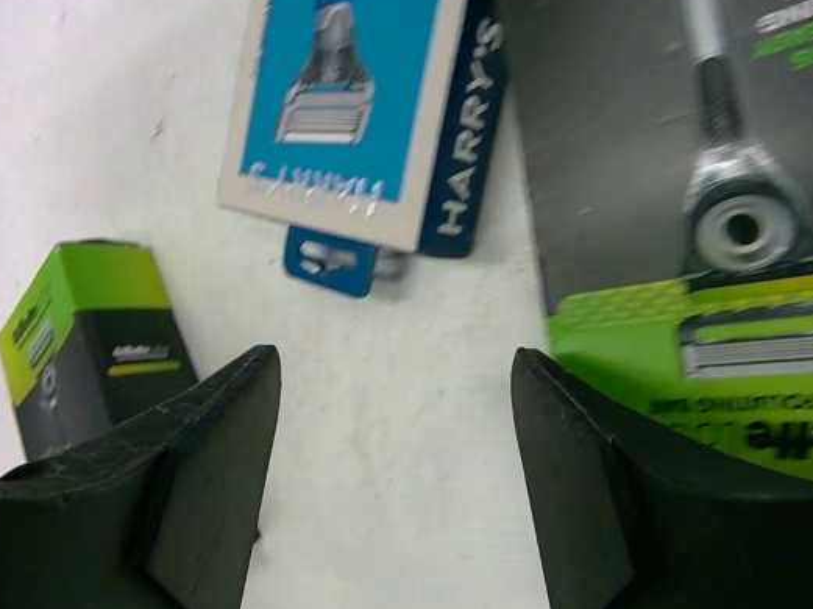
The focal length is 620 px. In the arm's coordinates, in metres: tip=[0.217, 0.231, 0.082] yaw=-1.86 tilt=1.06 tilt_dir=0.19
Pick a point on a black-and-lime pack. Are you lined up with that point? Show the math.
Black-and-lime pack: at (92, 352)
Going straight down, the gripper lands at: (538, 334)
Error right in the image ≈ -0.209 m
Error up in the image ≈ -0.016 m
Image right, in the arm's axes = (cos(yaw), sin(yaw)) = (cos(-1.86), sin(-1.86)) = (-0.285, -0.958)
Image up, in the arm's axes = (-sin(yaw), cos(yaw)) = (0.958, -0.285)
Move = error right × image right + error up × image up = -0.209 × (-0.285, -0.958) + (-0.016) × (0.958, -0.285) = (0.044, 0.205) m
Target = tip + move = (0.217, 0.231) + (0.044, 0.205) = (0.261, 0.436) m
Length of the move = √(0.044² + 0.205²) = 0.210 m
Lined up (within 0.02 m)? 0.210 ≥ 0.02, so no
